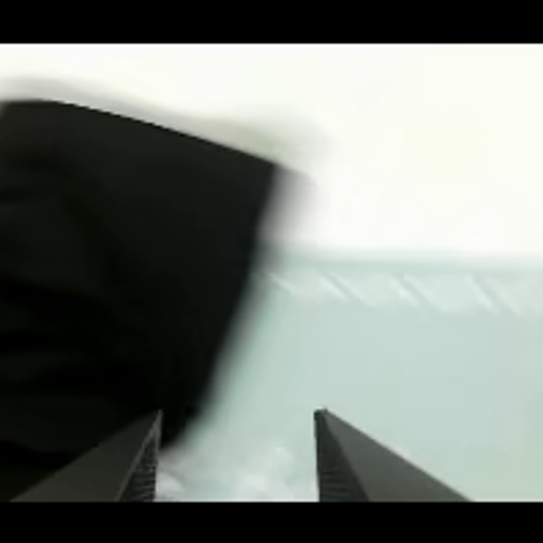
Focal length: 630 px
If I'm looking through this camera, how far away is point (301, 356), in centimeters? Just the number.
34
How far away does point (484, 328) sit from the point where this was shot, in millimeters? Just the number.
309
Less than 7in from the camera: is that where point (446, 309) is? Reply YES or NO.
NO
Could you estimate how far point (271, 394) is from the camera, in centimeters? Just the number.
35
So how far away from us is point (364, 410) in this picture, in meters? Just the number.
0.33
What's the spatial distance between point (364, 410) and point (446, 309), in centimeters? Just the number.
7
